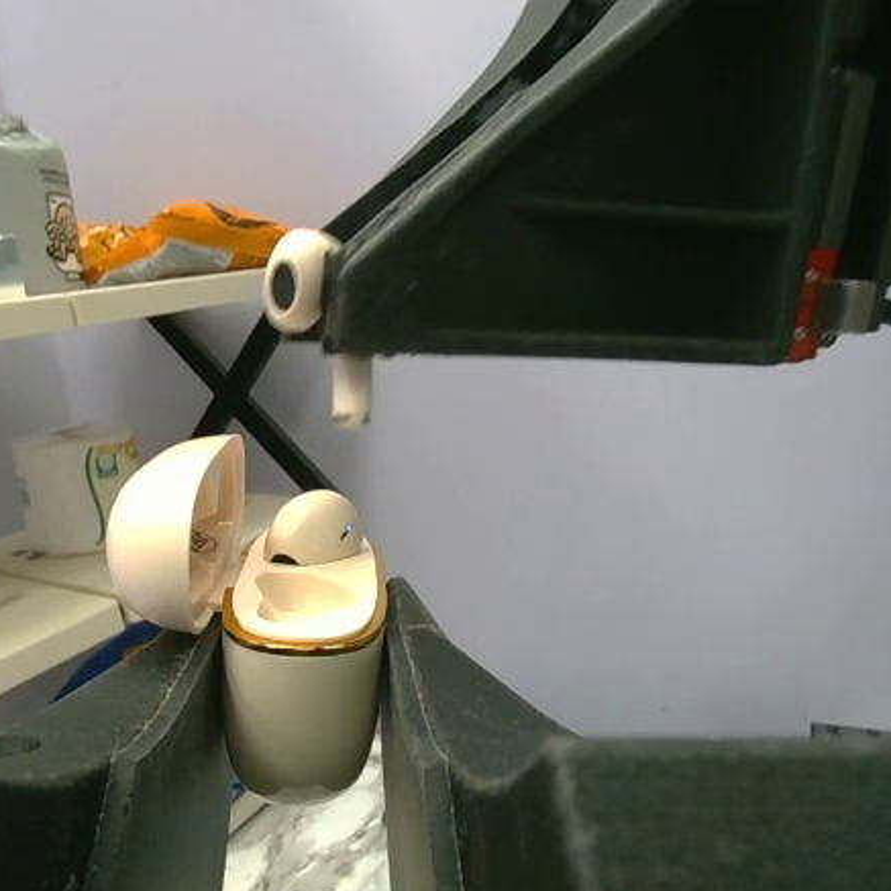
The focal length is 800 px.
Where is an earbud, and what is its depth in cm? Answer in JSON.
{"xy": [319, 525], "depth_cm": 12.8}
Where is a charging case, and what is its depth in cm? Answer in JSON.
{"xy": [300, 626], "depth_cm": 10.5}
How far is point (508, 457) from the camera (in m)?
0.711
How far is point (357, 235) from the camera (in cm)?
13.2
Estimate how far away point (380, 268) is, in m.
0.121
